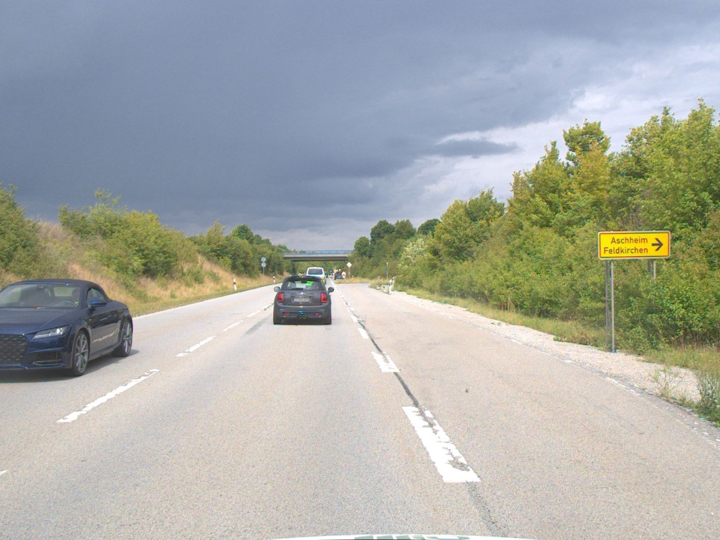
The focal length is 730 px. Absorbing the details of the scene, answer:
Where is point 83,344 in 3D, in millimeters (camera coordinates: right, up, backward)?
(-4326, -1102, -11447)

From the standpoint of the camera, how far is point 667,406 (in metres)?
8.48

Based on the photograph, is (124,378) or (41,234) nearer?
(124,378)

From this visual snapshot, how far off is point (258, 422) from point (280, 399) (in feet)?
4.10

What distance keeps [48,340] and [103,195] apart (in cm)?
4174

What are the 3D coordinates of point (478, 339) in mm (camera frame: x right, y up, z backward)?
(2831, -1580, -17330)

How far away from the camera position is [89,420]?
25.6ft

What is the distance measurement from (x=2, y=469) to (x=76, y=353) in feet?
19.4

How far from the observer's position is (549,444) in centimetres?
653

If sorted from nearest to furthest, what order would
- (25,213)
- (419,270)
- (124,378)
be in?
(124,378) < (25,213) < (419,270)

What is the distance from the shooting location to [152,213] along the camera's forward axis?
60011 mm

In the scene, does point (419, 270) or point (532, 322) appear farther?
point (419, 270)

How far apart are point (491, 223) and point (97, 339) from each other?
45.6 meters

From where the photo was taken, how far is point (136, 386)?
393 inches

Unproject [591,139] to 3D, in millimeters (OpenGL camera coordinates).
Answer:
(11683, 6273, -36424)

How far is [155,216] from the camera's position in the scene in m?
60.3

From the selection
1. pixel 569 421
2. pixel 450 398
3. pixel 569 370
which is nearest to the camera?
pixel 569 421

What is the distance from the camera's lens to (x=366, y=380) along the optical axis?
10.6m

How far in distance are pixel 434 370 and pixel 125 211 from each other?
4432 cm

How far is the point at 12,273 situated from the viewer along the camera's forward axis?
2828 cm

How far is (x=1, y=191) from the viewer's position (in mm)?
32636

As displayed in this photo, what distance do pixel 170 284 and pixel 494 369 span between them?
44.4 metres

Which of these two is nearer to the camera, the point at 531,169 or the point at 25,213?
the point at 25,213
